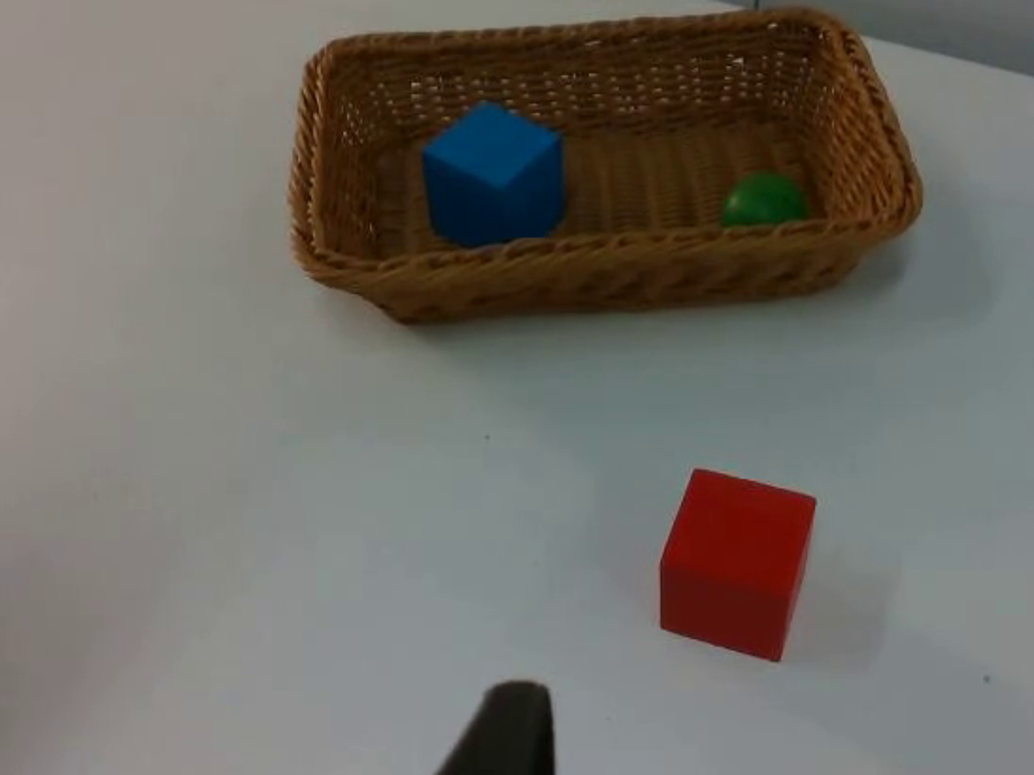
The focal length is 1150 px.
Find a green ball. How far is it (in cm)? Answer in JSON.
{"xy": [765, 197], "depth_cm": 55.8}
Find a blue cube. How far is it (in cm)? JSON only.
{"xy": [493, 168], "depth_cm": 54.6}
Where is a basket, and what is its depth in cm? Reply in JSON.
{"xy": [668, 108], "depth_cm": 65.2}
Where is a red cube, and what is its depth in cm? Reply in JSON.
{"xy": [736, 551], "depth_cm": 41.8}
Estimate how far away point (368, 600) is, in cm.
46.9
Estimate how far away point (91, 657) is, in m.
0.46
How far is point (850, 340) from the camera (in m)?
0.56
